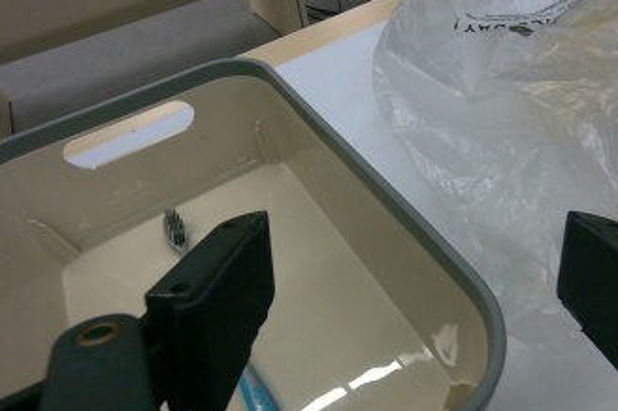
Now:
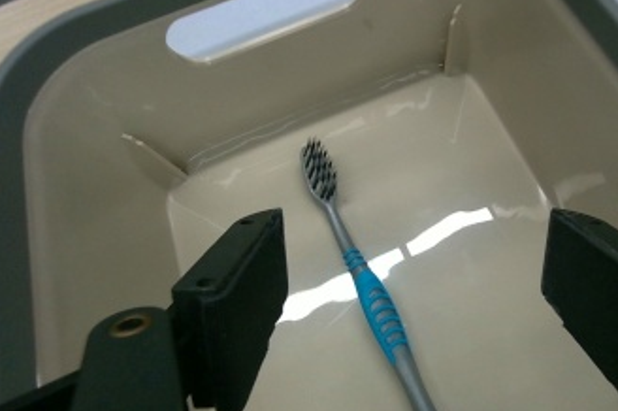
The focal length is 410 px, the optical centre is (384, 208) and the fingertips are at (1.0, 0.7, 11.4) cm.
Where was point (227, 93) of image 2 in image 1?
[108, 188]
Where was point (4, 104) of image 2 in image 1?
out of view
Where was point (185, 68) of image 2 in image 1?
[77, 173]
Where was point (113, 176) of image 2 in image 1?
[18, 247]
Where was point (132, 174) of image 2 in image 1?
[35, 250]
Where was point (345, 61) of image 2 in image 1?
[193, 162]
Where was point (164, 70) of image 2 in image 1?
[62, 175]
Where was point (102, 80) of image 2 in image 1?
[17, 183]
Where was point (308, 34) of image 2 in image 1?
[162, 146]
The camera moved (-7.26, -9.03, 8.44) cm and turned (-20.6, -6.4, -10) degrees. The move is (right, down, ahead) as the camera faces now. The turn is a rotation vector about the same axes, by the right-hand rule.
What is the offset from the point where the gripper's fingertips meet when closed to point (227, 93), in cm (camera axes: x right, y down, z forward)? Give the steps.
In image 1: (108, 188)
Lens distortion: small
With the camera's turn undone = (108, 188) rotated by (20.6, 6.4, 10) degrees = (166, -10)
Disparity in y = -10 - 93 = -103 px
Pixels from centre = -10 - 208 = -218 px
Depth = (focal length * move down - pixels from centre * move ahead) / disparity = (410 * (-9.03) - (-218) * 8.44) / (-103) = (-3702.3 - (-1839.92)) / (-103) = -1862.38 / (-103) = 18.1 cm
Right of the camera = (x - centre x) * depth / focal length = (227 - 384) * 18.1 / 410 = -6.9 cm
Down from the camera = (y - centre y) * depth / focal length = (93 - 208) * 18.1 / 410 = -5.1 cm
From the fingertips = (right, down, depth) - fingertips = (-6.9, -5.1, 18.1) - (1.0, 0.7, 11.4) = (-7.9, -5.8, 6.7) cm
If I closed now, would that point be between the fingertips? no
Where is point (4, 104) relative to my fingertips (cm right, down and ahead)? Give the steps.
In image 1: out of view, so can't triangulate
Depth: about 13.2 cm
Right of the camera = (x - centre x) * depth / focal length = (4 - 384) * 13.2 / 410 = -12.2 cm
Down from the camera = (y - centre y) * depth / focal length = (104 - 208) * 13.2 / 410 = -3.3 cm
From the fingertips = (right, down, depth) - fingertips = (-12.2, -3.3, 13.2) - (1.0, 0.7, 11.4) = (-13.2, -4.0, 1.8) cm
If I closed now, would that point be between the fingertips? no
